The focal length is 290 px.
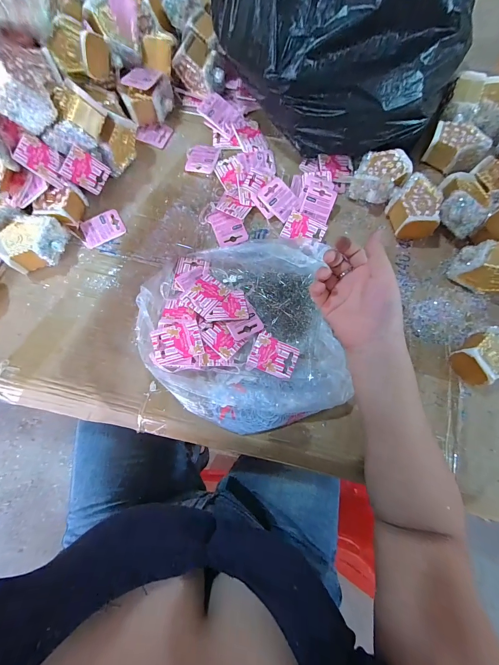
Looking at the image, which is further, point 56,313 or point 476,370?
point 56,313

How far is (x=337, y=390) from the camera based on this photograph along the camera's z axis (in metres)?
0.366

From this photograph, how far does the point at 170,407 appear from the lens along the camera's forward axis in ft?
1.292

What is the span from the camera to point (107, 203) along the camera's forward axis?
0.468 m

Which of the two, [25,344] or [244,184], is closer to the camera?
[25,344]

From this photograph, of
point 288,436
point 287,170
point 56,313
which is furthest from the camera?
point 287,170

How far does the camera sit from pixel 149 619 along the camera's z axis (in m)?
0.202

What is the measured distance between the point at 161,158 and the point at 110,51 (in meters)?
0.155

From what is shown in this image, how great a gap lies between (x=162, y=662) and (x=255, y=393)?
0.771 ft

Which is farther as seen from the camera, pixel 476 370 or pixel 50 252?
pixel 50 252

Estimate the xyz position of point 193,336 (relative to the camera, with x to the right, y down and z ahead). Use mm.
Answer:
(-71, 5, 373)

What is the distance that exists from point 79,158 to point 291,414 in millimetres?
458

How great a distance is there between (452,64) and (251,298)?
1.405ft

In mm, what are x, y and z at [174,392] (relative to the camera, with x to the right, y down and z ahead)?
(-100, 80, 387)

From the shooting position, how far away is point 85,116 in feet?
1.258

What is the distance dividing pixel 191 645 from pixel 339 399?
0.257 meters

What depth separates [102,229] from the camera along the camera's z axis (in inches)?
17.75

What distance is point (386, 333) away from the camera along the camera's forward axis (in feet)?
1.004

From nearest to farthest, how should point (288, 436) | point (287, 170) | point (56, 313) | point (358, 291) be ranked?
1. point (358, 291)
2. point (288, 436)
3. point (56, 313)
4. point (287, 170)

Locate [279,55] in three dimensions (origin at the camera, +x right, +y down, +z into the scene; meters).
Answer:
(0.037, -0.350, 0.369)

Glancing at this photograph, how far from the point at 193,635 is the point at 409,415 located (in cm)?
26.8

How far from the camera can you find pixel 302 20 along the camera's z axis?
1.157 feet

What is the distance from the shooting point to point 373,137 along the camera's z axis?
0.424 meters
